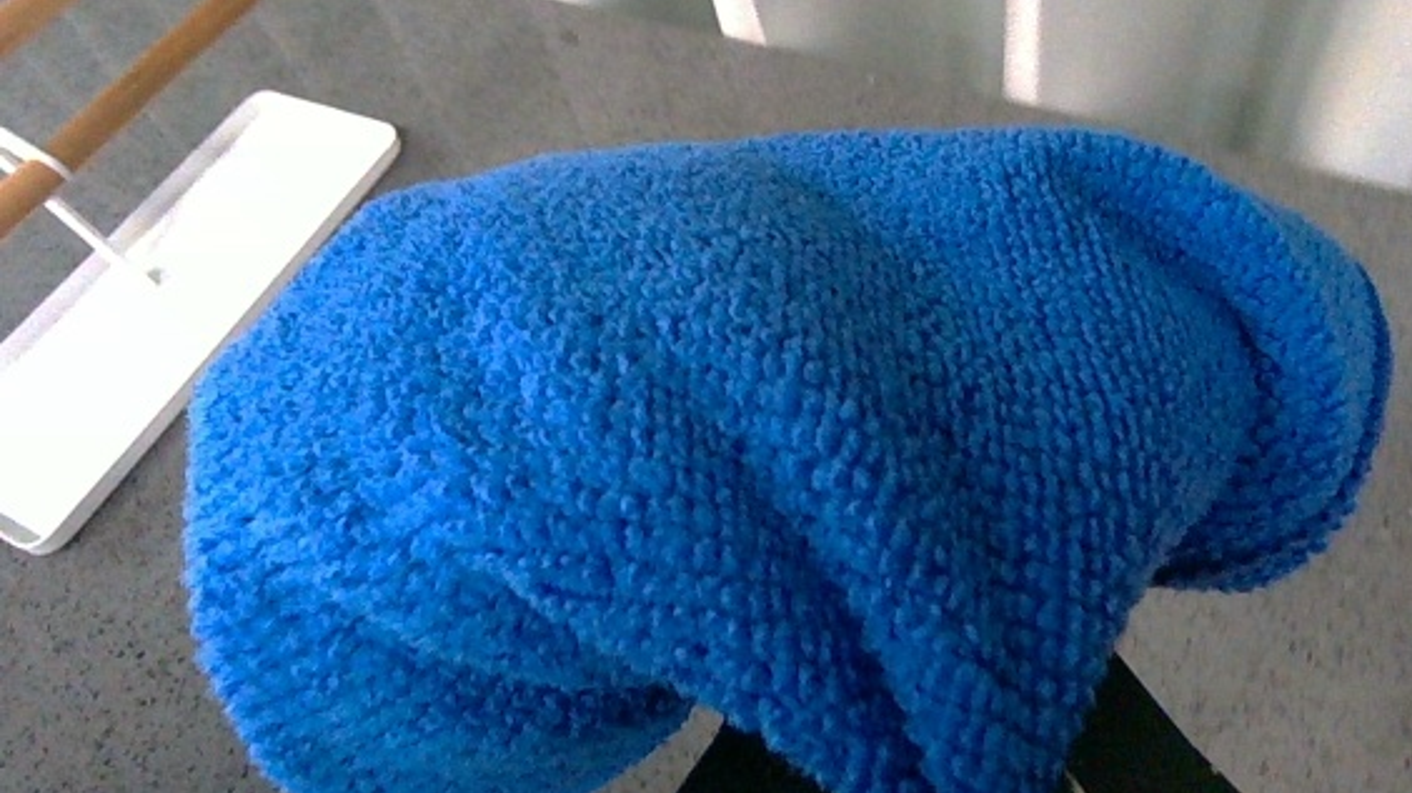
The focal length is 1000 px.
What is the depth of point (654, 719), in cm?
8.0
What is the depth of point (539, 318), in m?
0.074
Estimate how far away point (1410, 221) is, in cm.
40.8
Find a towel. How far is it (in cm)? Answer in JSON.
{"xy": [774, 479], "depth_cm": 6.7}
